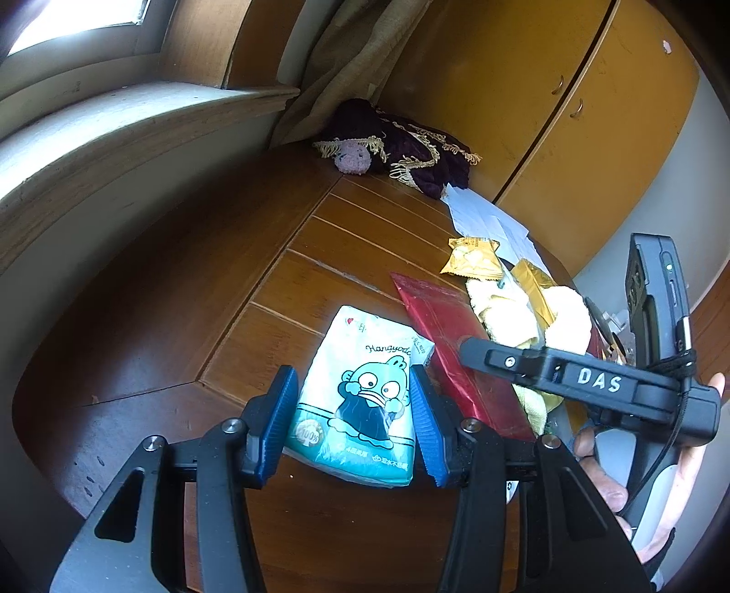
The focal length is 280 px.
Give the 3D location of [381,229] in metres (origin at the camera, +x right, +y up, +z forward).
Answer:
(0.033, 0.075, 0.295)

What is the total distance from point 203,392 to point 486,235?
0.48 m

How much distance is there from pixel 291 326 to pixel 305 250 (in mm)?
77

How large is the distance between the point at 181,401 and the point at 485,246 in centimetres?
30.5

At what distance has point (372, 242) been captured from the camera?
27.1 cm

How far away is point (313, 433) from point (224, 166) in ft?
0.92

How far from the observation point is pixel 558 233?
648 mm

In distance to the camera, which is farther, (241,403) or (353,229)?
(353,229)

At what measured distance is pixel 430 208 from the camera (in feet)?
1.34

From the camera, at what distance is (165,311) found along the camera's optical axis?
138mm

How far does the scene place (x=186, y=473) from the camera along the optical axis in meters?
0.06

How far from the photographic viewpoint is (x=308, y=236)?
9.25 inches

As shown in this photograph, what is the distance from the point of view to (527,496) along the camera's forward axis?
0.180ft

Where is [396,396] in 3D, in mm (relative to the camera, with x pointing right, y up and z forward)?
(19, -39, 109)

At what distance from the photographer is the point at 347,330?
127 mm

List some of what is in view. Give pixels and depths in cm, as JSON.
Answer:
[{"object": "teal tissue pack", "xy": [360, 365], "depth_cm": 11.6}, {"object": "wooden table", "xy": [191, 292], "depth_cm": 15.4}, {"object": "small fuzzy ball", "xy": [351, 157], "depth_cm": 35.6}, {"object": "dark purple fringed cloth", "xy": [410, 146], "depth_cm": 43.0}]

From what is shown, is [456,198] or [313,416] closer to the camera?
[313,416]

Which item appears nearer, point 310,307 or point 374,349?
point 374,349
